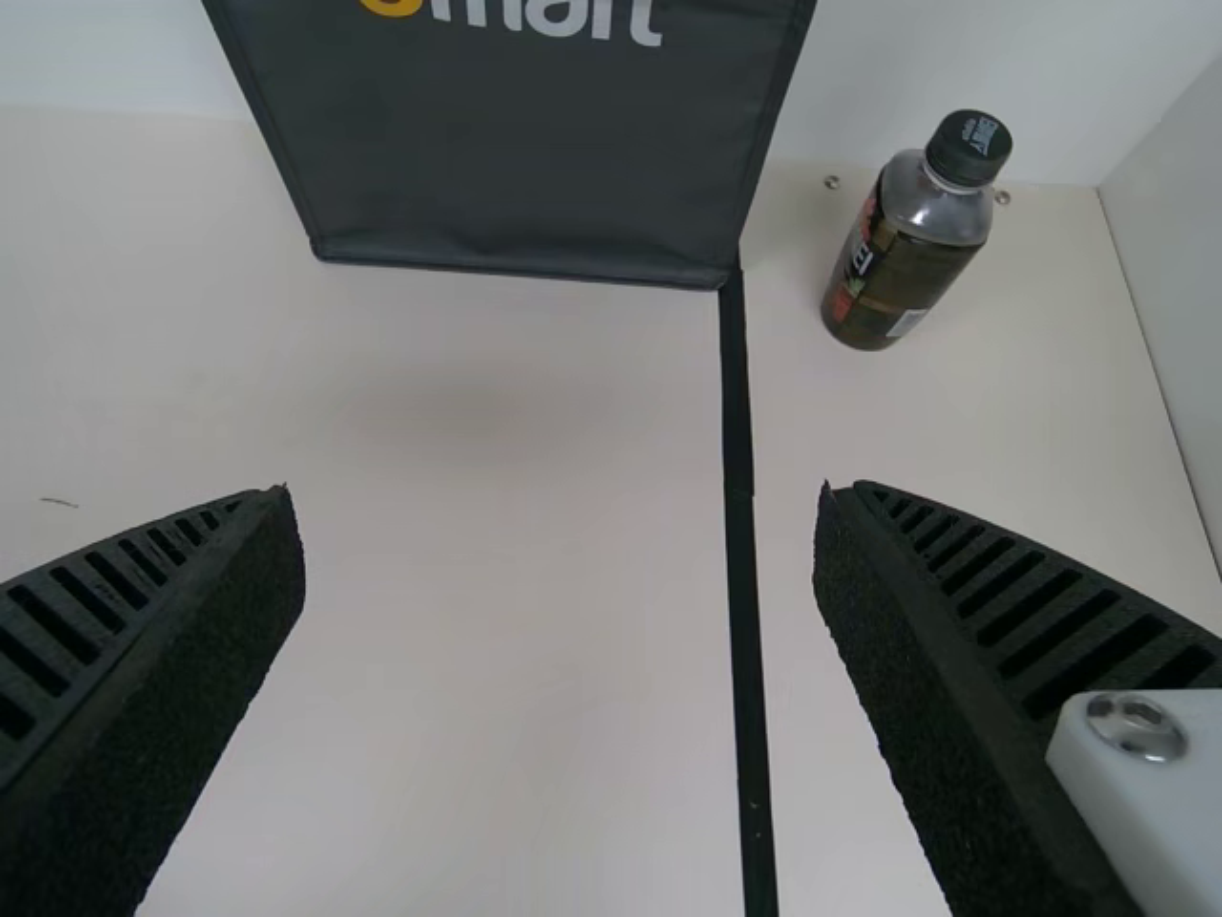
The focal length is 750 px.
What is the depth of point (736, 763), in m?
0.406
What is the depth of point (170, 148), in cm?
56.6
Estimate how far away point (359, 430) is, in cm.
47.5
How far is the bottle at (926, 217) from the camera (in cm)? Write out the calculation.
Real span ≈ 16.5 cm
Edges: (858, 347), (982, 113)
Span in the image = sqrt((982 - 858)^2 + (347 - 113)^2) = 265 px
Depth = focal length * real span / span in the image = 750 * 16.5 / 265 = 46.7 cm
